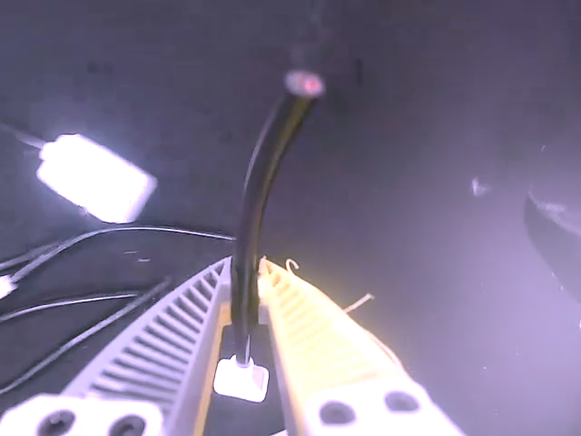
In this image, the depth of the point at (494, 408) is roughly 22.9 cm.
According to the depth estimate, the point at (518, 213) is 23.6 cm from the camera.
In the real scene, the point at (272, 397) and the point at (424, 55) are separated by 21.4 cm, point to point.
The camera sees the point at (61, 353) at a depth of 23.1 cm.
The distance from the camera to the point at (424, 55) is 24.4 cm.
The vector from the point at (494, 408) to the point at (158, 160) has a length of 23.4 cm.
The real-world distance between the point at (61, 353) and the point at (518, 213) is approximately 26.8 cm.
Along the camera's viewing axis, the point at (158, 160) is 23.8 cm out.
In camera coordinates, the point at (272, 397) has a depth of 23.0 cm.
